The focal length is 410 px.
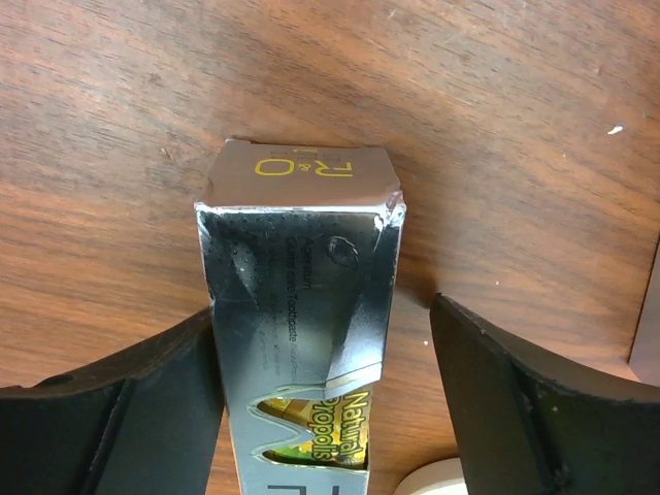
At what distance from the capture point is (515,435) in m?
0.08

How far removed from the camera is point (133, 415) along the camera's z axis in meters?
0.07

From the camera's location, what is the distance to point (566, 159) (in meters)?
0.12

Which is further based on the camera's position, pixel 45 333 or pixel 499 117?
pixel 45 333

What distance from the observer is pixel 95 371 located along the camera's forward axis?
7.8 centimetres

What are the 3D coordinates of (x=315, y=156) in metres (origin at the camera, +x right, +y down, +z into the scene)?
(-0.006, -0.026, 0.110)

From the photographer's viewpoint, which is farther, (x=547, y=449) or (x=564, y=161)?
(x=564, y=161)

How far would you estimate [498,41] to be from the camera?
10.5 cm

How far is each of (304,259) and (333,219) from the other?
0.037 feet

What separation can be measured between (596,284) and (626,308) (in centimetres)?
2.1

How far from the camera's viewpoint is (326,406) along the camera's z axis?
4.66 inches

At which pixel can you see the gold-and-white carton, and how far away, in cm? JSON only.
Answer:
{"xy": [300, 268], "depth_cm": 9.0}

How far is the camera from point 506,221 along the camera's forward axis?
134 mm

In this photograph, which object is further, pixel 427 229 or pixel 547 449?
pixel 427 229

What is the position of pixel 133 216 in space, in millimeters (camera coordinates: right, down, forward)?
(-65, -12, 129)

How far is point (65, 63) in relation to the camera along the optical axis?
0.10 meters

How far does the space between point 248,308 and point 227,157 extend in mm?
41

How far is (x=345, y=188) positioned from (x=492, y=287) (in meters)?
0.08
